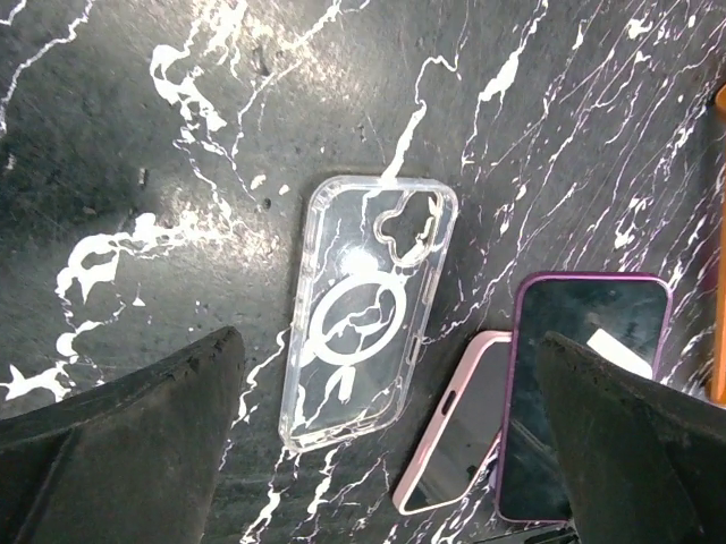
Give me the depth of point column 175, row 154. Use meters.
around 0.175 m

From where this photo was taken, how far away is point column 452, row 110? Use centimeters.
around 22.5 cm

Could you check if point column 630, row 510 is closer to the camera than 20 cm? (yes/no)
yes

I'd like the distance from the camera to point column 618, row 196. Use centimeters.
around 32.8 cm

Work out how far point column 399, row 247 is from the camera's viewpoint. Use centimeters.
around 24.7 cm

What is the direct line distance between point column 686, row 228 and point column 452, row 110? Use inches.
around 11.8 in

